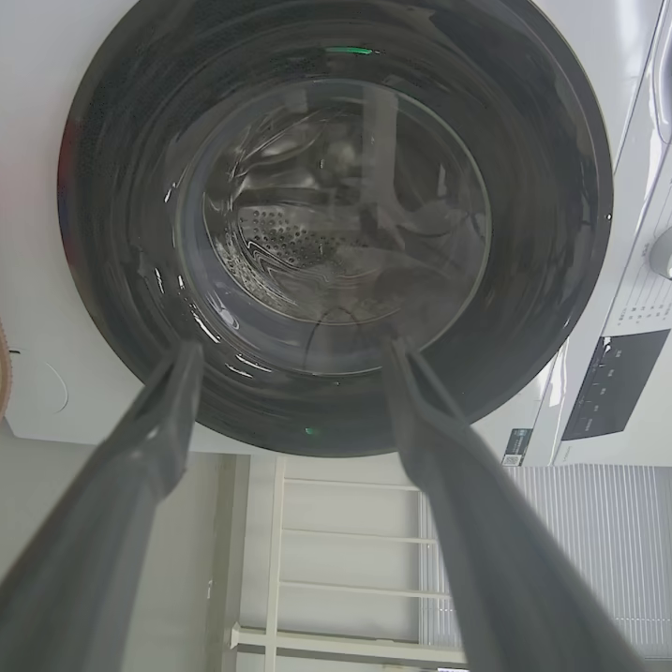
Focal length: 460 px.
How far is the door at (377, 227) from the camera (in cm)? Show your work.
Physical size ≈ 48.6 cm
Edge pixels: (62, 227), (609, 227)
Size in pixels = 609 − 62 = 547 px
Distance = focal length × physical size ÷ size in pixels = 460 × 48.6 ÷ 547 = 40.9 cm
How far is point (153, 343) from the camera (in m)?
0.47
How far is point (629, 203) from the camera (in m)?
0.41
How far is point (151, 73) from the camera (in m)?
0.36
